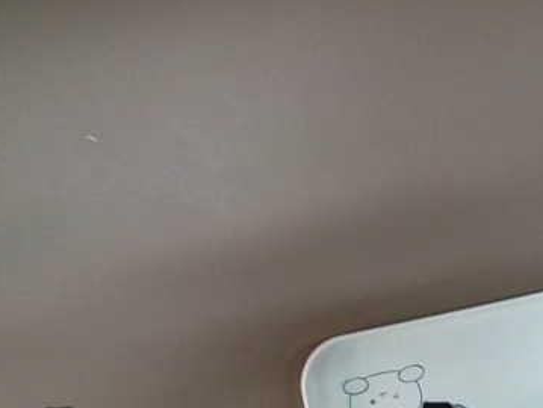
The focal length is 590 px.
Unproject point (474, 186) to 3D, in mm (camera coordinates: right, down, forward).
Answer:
(148, -13, 424)

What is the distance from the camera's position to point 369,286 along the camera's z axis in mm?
421

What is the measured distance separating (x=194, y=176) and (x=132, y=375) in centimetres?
14.6

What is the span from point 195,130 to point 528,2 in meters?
0.261

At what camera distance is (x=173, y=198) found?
41.2 cm

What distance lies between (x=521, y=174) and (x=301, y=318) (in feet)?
0.631

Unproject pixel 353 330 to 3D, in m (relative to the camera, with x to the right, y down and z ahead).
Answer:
(0.059, 0.091, 0.422)

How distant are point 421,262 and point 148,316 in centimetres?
19.8

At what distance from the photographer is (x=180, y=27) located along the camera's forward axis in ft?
1.344

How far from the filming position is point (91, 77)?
407 millimetres

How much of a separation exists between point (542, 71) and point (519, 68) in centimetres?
1.8

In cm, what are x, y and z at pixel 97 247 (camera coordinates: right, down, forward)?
(-12.0, 3.0, 41.0)

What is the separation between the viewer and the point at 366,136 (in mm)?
419

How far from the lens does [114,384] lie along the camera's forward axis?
414 mm

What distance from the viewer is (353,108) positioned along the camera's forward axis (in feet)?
1.370

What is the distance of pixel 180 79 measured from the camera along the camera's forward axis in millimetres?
410

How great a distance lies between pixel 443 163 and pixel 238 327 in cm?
18.9

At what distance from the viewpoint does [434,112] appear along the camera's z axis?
0.421 m
